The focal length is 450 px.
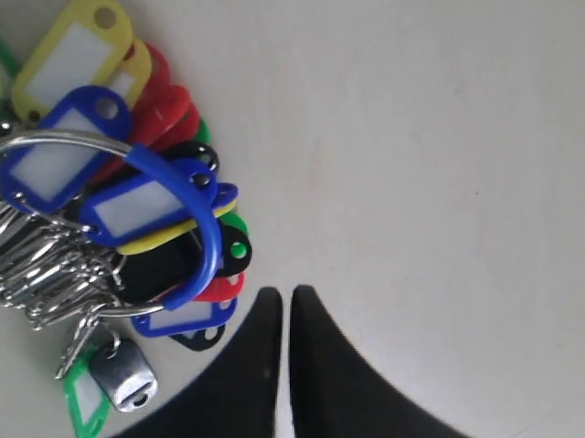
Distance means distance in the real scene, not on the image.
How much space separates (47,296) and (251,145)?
93 mm

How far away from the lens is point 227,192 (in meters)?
0.167

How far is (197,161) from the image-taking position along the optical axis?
0.492 feet

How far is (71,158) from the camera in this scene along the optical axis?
5.37 inches

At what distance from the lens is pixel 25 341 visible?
183mm

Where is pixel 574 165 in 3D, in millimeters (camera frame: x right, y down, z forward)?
(155, -19, 249)

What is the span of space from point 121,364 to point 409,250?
5.76 inches

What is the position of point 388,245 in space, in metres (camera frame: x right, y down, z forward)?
(0.049, 0.023, 0.228)

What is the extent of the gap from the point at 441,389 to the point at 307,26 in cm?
24.4

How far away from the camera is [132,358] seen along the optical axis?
0.193 metres

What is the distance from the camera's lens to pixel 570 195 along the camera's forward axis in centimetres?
25.8

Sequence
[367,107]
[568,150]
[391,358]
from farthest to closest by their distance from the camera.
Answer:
[391,358]
[568,150]
[367,107]

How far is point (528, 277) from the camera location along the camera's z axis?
277mm

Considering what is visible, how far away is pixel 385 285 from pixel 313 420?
179 millimetres

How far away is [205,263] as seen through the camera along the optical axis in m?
0.157

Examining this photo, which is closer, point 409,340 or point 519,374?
point 409,340

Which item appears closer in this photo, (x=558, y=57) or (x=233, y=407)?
(x=233, y=407)

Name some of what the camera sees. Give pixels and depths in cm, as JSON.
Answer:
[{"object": "silver metal tag", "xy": [123, 378], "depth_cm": 19.3}]
